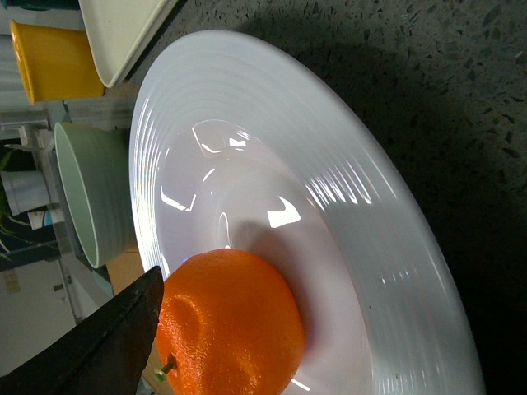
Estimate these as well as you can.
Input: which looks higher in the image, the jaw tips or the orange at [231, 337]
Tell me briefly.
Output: The jaw tips are higher in the image.
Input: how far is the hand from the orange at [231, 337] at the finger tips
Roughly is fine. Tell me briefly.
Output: The orange at [231, 337] sits 4 centimetres from the gripper's fingertips.
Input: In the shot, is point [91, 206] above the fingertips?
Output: Yes.
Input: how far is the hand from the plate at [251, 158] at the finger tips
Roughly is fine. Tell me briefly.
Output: The plate at [251, 158] sits 6 centimetres from the gripper's fingertips.
